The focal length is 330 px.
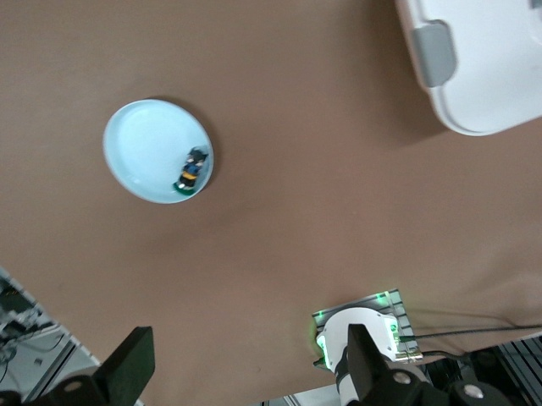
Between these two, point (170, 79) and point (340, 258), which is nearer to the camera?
point (170, 79)

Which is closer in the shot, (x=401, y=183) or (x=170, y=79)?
(x=170, y=79)

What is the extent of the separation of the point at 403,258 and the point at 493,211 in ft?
0.596

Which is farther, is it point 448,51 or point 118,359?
point 448,51

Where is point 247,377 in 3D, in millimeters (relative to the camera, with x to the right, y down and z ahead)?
(-69, 448, 854)

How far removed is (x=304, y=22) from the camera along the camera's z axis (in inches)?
18.57

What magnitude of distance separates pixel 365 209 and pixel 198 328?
0.479m

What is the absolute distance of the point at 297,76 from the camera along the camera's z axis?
507 millimetres

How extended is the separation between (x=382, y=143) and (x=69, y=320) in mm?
808

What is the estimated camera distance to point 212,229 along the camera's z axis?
644 millimetres

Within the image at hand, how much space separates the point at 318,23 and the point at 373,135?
0.193 m

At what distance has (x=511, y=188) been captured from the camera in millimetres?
575

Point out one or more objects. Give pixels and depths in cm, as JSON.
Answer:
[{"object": "green-faced switch", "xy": [192, 169], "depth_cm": 54.7}, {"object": "light blue dish", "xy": [139, 144], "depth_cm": 56.8}, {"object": "white lidded box", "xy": [490, 68], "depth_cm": 35.7}]

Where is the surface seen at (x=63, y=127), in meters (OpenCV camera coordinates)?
(-0.363, -0.137, 0.560)

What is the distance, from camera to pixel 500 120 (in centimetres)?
38.2

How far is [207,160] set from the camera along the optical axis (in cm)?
56.2

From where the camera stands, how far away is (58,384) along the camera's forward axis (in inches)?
4.10

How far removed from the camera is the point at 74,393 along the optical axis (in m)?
0.099
